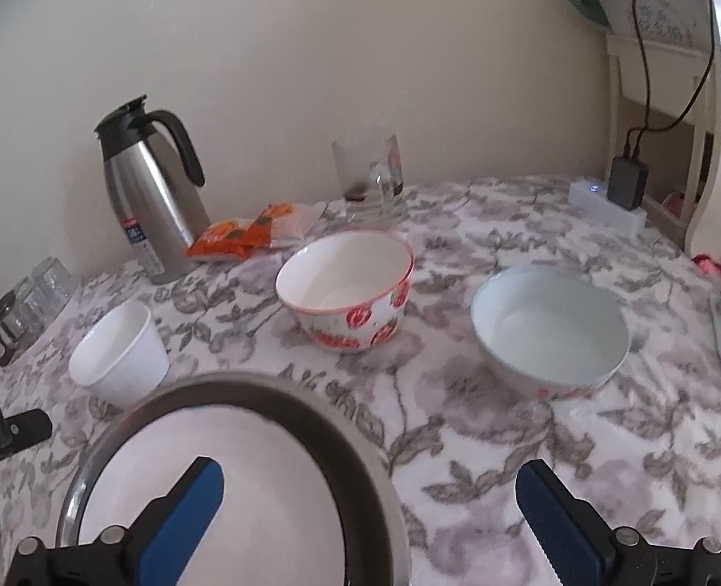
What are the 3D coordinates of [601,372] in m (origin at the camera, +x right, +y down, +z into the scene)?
(0.162, 0.046, 0.192)

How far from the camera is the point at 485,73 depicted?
46.1 cm

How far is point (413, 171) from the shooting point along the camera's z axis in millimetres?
563

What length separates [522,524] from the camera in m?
0.155

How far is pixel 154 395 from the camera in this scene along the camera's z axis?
20.6 cm

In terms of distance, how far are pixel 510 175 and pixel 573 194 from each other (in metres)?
0.154

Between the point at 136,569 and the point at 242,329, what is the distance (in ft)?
1.004

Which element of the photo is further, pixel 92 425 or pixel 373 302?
pixel 92 425

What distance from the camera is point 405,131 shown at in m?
0.525

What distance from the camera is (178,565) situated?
2.39 inches

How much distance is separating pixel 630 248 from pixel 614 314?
21.3 centimetres

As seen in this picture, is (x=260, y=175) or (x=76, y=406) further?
(x=260, y=175)

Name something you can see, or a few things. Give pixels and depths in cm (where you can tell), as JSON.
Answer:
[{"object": "steel thermos jug", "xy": [148, 187], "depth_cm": 40.3}, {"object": "glass mug", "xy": [369, 176]}, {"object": "strawberry-print bowl", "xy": [349, 291], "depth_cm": 34.4}, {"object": "plain white squarish bowl", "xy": [120, 354]}, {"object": "white plate", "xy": [269, 526]}, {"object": "round steel tray", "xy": [303, 406], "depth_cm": 18.1}]

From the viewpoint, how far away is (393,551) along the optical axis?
0.115 metres

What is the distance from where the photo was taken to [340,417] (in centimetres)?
17.0

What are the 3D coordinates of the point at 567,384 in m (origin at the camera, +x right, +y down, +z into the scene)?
(0.116, 0.047, 0.168)

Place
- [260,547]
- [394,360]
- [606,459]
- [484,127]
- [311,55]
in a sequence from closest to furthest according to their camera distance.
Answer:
[260,547] → [606,459] → [394,360] → [311,55] → [484,127]

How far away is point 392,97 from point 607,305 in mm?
440
